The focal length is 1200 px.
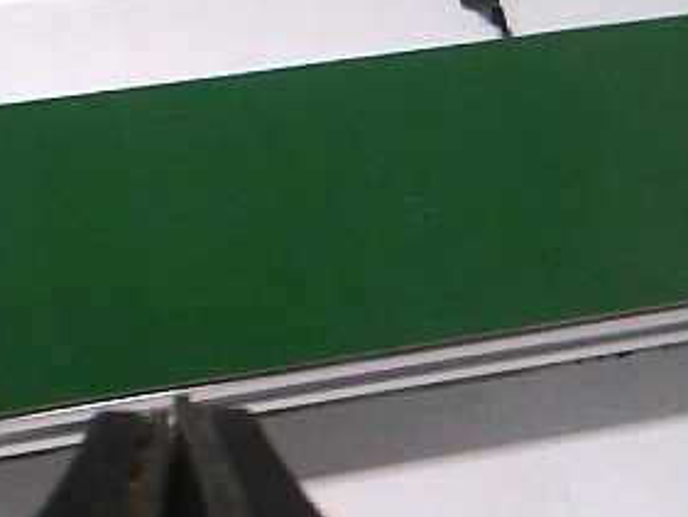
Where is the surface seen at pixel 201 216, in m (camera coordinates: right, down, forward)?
(-0.052, -0.015, 0.439)

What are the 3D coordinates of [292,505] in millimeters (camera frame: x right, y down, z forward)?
(-4, 20, 98)

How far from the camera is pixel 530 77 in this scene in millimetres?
509

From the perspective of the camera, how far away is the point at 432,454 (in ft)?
1.534

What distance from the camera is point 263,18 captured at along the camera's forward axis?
2.064ft

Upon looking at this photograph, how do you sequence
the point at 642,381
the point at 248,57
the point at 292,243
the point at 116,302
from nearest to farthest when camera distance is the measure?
the point at 116,302, the point at 292,243, the point at 642,381, the point at 248,57

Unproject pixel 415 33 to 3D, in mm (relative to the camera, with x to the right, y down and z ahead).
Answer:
(36, -117, 632)

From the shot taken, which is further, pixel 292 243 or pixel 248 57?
pixel 248 57

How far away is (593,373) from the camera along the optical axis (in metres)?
0.501

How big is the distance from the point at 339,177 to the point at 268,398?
3.84 inches

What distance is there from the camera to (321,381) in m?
0.406

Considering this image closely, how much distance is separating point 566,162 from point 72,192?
190 mm

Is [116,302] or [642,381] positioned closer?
[116,302]

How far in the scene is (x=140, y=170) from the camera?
0.451m

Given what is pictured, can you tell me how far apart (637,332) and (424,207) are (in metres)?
0.085

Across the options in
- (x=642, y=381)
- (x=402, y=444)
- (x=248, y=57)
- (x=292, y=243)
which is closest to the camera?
(x=292, y=243)

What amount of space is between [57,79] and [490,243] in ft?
0.820

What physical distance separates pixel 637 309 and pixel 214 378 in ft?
0.488

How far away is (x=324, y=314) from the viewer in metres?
0.416

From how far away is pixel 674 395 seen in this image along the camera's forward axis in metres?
0.499

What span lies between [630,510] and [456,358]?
9.6 cm

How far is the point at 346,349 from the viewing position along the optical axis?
1.336 feet

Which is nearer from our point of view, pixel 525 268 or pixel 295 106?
pixel 525 268
